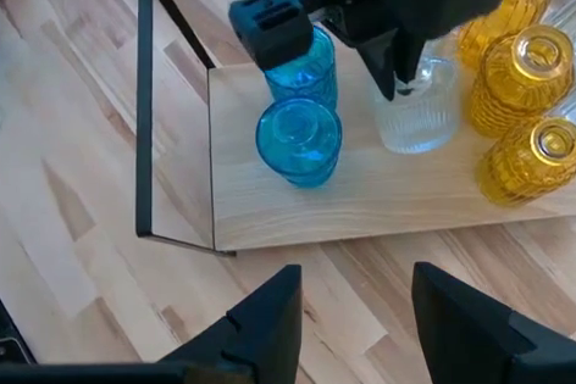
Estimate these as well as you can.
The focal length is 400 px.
Which direction, left or right, would the amber vase near x=521, y=10 travel in this view if relocated to the gripper's other side?
left
Would a small leftward shift of the gripper, as seen by the wrist camera, take it away from or toward the yellow vase near x=524, y=82?
away from
Moving the yellow vase near x=524, y=82 the least distance sideways to touch a side border, which border, left or right, would it touch?
right
Would the horizontal pixel coordinate of the centre be smaller than that of the amber vase near x=521, y=10?
yes
